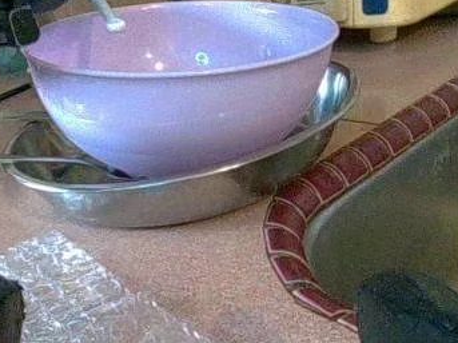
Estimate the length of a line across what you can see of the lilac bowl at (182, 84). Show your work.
Physical size ≈ 12.1 cm
Opposite edges: (46, 109), (329, 59)
Size in pixels = sqrt((329 - 46)^2 + (109 - 59)^2) = 287 px
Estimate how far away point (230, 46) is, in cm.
29.6
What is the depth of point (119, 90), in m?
0.20
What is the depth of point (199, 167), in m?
0.23
